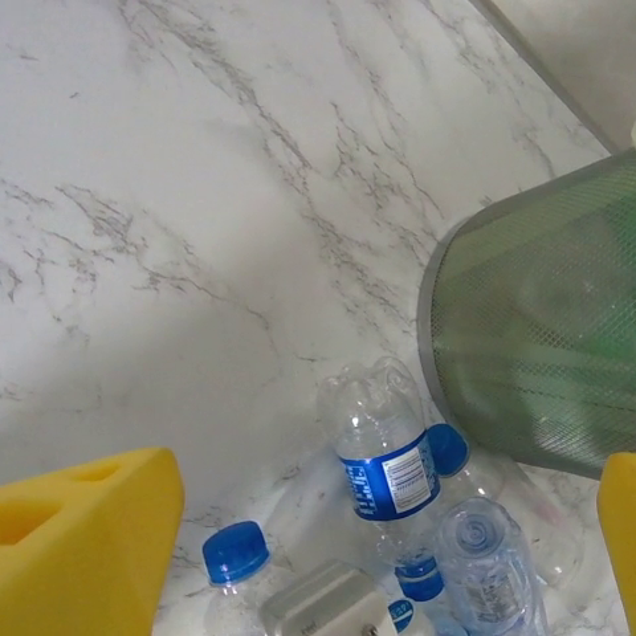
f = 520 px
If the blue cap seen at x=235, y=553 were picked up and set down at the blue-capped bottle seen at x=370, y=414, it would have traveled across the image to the right.
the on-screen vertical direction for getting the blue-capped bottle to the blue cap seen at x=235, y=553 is down
